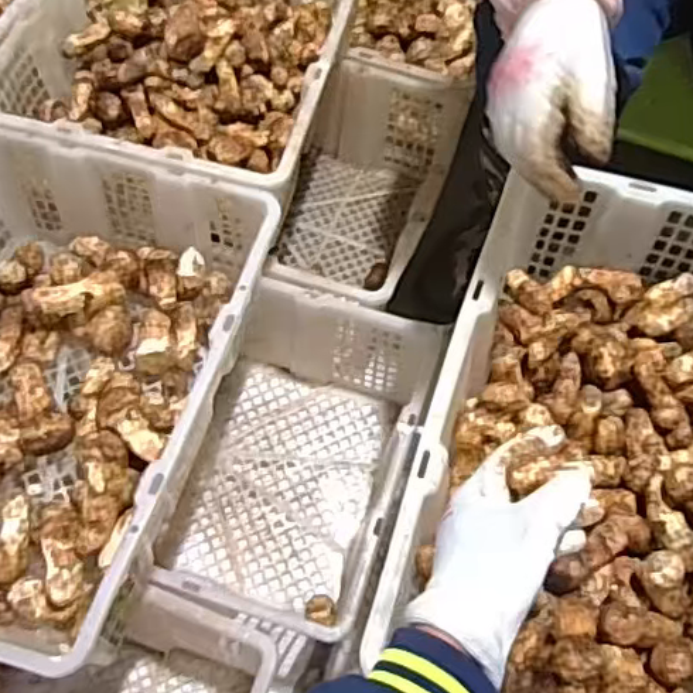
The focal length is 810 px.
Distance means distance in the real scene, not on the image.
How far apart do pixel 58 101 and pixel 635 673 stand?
2.817ft

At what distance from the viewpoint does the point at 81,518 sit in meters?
0.768

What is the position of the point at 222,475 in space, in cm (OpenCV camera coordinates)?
(-15.4, 16.1, 100.7)

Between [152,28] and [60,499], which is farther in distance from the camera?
[152,28]

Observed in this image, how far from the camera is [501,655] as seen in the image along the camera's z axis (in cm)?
42.0

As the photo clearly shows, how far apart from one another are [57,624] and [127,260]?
371 millimetres

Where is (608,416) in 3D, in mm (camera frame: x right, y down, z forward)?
(243, 65, 759)

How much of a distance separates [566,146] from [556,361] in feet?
0.858

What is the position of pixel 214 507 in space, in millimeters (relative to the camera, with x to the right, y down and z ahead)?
(-163, 197, 994)

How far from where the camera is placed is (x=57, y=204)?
0.925 m

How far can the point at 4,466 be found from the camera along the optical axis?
80.7 centimetres

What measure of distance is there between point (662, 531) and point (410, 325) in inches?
13.92

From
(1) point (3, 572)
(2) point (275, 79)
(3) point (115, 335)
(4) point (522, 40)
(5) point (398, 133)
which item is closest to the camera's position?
(4) point (522, 40)

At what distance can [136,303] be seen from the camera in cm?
89.6

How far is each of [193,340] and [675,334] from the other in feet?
1.620

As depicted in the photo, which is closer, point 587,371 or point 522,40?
point 522,40

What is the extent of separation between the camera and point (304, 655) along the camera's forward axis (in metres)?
0.922

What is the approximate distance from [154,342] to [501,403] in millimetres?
385

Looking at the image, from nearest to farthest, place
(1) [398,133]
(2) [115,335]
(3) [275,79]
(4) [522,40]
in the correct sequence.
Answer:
1. (4) [522,40]
2. (2) [115,335]
3. (3) [275,79]
4. (1) [398,133]

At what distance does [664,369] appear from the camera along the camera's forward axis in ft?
2.474

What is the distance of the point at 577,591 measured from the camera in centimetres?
67.9

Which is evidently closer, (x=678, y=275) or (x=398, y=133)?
(x=678, y=275)

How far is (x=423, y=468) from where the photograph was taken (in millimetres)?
613
